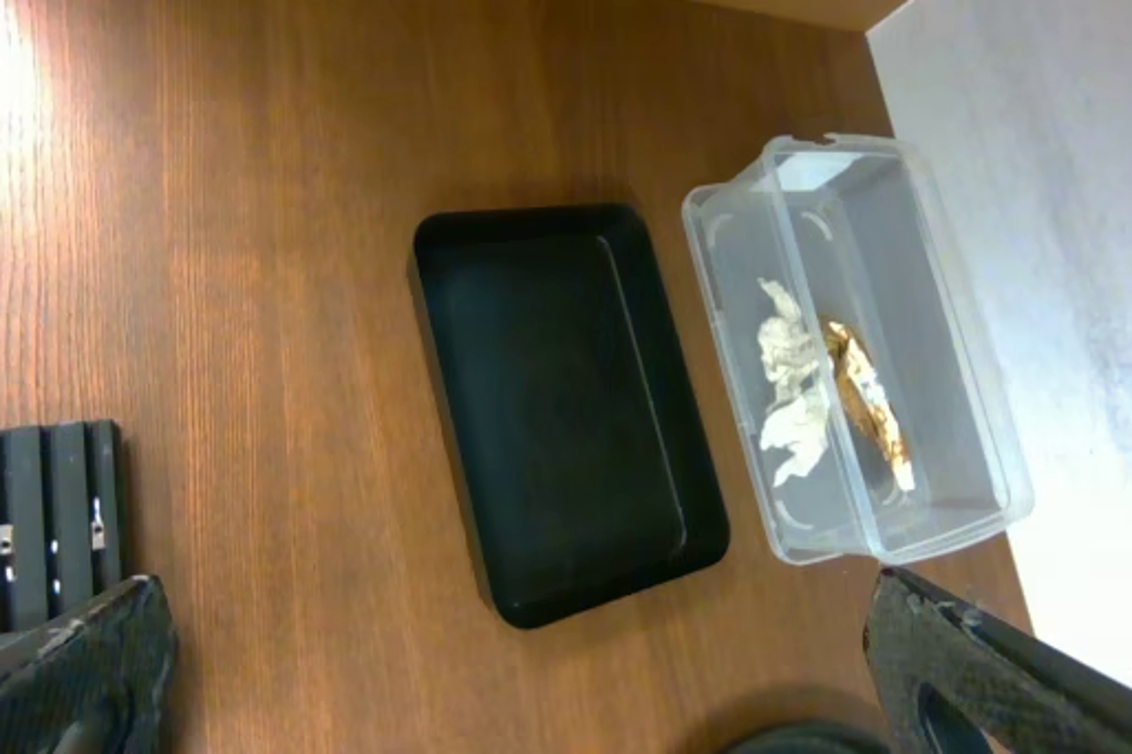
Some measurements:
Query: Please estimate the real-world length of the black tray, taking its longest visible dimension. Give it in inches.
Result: 11.0
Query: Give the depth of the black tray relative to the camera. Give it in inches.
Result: 20.0
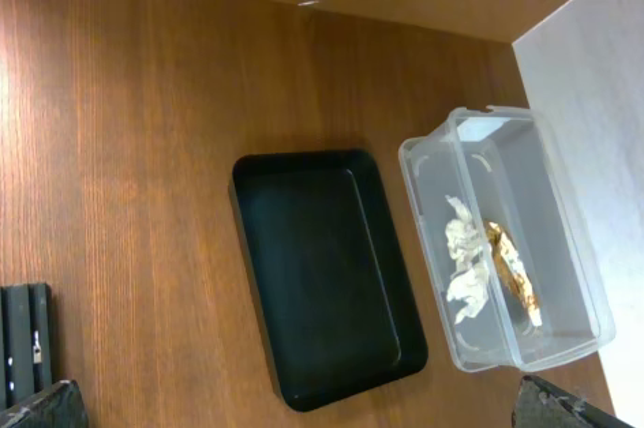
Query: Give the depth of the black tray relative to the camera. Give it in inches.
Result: 20.0
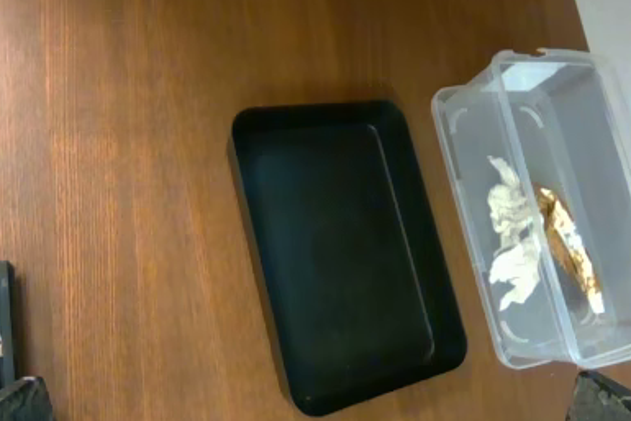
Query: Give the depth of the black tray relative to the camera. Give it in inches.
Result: 20.3
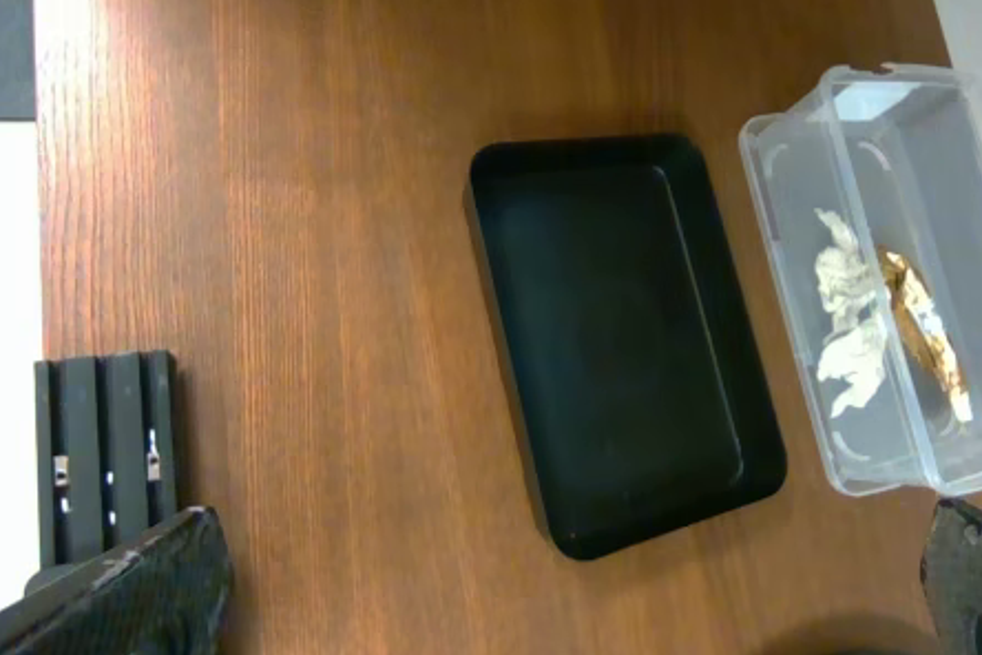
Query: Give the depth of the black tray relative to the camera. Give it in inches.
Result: 20.6
